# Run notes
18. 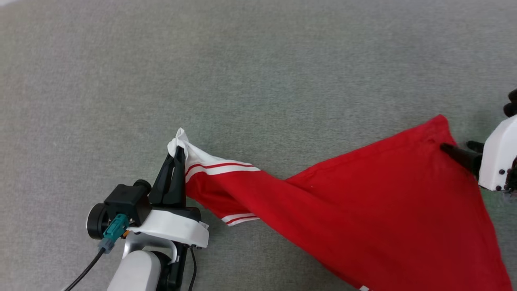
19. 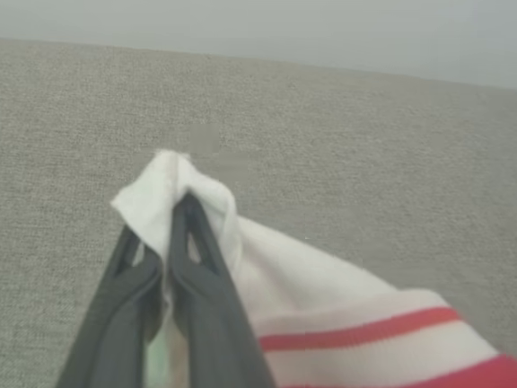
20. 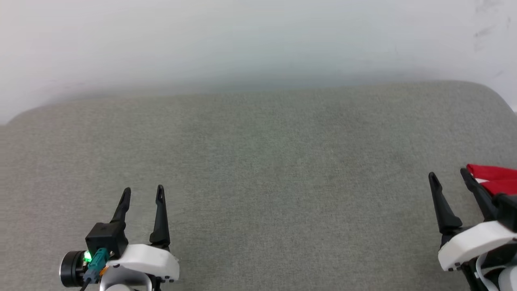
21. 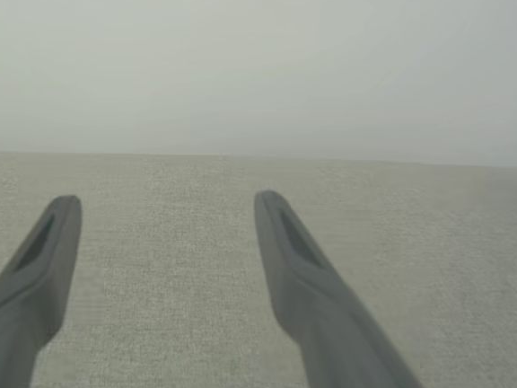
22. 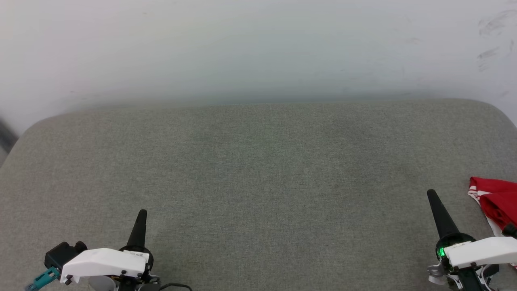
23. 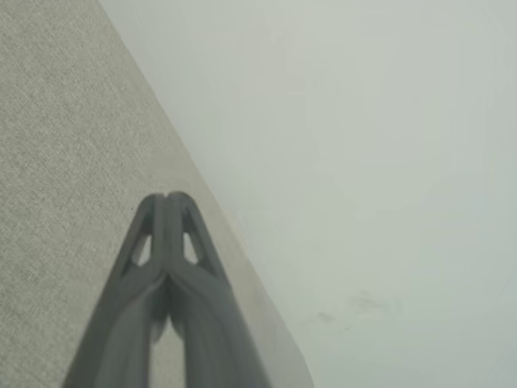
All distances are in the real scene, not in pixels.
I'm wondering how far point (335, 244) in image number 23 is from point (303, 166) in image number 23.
0.185 metres.
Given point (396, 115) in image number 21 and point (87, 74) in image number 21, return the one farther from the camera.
Point (396, 115) in image number 21.
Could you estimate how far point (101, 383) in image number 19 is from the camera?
0.058 metres.
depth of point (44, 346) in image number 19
0.142 metres.
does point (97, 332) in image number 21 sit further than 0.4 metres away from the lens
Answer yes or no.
No.
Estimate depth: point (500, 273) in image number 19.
0.223 metres.
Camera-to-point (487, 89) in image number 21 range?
0.658 metres.
